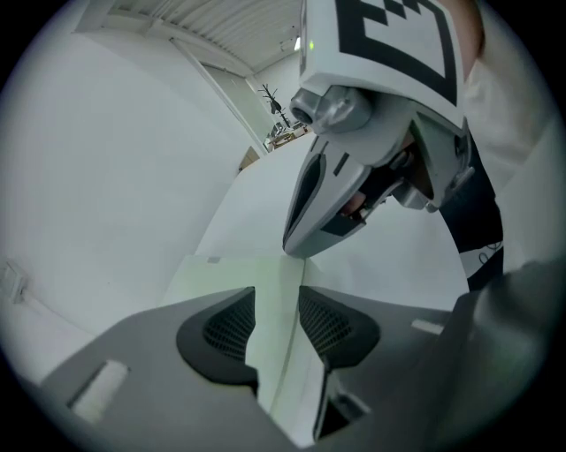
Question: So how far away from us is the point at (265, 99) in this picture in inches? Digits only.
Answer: 117.1

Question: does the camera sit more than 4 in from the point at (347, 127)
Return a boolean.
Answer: False

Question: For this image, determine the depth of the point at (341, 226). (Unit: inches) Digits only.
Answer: 3.8

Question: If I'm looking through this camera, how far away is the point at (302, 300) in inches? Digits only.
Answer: 3.0

